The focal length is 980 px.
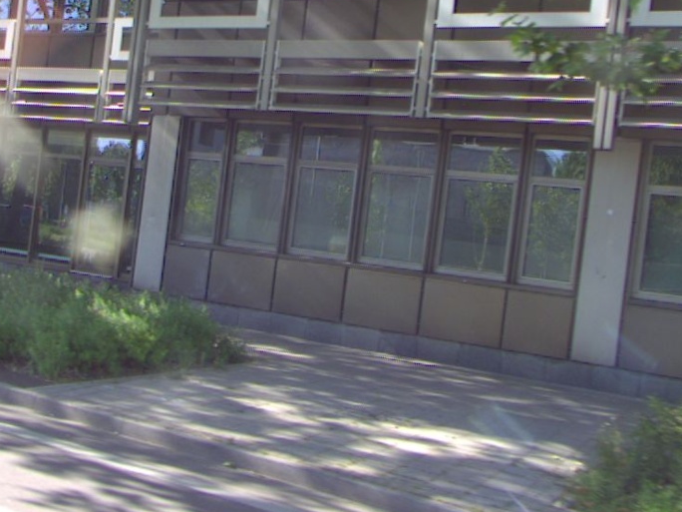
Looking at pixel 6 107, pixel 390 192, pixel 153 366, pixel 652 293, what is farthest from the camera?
pixel 6 107

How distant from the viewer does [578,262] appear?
558 inches

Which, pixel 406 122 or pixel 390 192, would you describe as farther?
pixel 390 192

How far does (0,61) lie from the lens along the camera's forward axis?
21943mm

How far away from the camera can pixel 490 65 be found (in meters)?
14.8

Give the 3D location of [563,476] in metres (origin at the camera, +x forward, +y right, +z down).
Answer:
(8.11, 1.73, 1.68)

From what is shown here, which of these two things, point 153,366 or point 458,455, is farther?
point 153,366

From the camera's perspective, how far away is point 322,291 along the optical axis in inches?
616

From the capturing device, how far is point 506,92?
14648 millimetres

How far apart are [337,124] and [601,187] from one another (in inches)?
163

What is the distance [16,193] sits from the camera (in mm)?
35160

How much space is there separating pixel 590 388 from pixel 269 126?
6.61m

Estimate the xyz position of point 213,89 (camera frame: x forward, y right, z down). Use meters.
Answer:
(15.35, -2.02, -2.53)

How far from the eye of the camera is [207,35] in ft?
54.9

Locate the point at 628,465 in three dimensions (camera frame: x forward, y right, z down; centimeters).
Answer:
(886, 243, 173)

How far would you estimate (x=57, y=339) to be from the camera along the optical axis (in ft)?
31.3

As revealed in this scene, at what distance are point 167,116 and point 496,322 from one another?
6.66 m

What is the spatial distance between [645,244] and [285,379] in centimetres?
574

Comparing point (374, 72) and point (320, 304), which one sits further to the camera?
point (320, 304)

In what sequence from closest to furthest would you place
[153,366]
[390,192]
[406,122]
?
1. [153,366]
2. [406,122]
3. [390,192]

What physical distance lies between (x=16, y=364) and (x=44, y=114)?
41.7ft

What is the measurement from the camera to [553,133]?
47.2ft

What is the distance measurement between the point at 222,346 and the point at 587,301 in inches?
206
